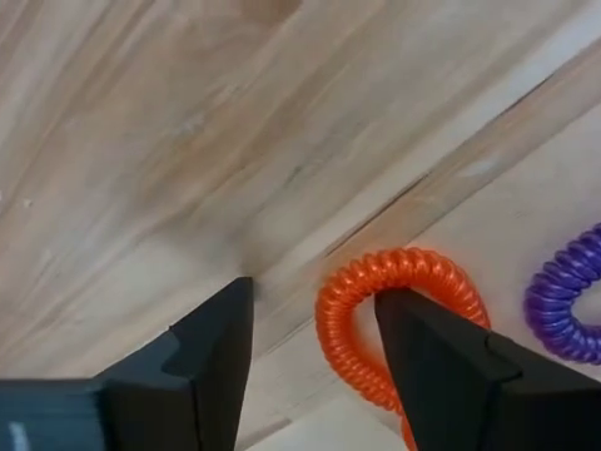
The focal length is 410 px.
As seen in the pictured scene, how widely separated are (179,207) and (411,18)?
6.7 centimetres

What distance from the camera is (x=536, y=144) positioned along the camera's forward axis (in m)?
0.091

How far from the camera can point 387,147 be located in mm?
93

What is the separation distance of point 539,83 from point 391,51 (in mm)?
32

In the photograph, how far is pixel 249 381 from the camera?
0.132 metres

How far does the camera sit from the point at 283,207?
0.101 metres

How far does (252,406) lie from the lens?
0.138 meters

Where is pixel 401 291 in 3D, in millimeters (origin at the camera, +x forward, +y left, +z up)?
(100, -24, -16)

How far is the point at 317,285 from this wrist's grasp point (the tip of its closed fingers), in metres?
0.005

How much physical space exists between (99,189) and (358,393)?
0.100 metres

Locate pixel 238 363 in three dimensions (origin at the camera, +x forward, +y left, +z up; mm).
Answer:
(85, 13, -29)

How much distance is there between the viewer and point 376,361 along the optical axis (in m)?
0.121

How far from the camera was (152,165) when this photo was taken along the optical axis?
0.097 metres

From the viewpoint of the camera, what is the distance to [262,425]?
0.468ft

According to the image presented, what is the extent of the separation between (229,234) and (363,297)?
39 mm

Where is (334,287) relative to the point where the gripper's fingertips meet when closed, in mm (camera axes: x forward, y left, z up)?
(-2, -2, 4)

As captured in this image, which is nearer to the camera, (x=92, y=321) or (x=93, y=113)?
(x=93, y=113)

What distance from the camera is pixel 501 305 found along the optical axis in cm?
11.3

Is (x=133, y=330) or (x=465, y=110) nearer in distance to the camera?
(x=465, y=110)

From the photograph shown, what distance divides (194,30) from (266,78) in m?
0.017

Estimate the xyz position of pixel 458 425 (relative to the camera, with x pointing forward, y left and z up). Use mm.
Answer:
(69, -27, -34)

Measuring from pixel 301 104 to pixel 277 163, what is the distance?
0.015m

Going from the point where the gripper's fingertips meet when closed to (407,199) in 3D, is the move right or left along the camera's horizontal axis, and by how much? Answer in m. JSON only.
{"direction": "right", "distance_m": 0.019}

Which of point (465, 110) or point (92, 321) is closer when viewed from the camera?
point (465, 110)

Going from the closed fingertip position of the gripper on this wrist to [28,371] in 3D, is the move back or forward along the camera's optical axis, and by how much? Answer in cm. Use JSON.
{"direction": "forward", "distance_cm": 2.5}
